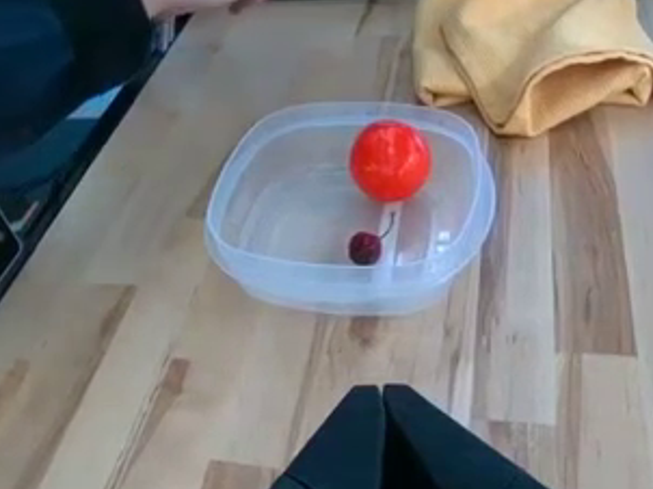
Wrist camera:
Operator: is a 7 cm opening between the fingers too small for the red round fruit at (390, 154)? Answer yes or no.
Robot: No.
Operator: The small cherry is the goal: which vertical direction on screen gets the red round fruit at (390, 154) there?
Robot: Down.
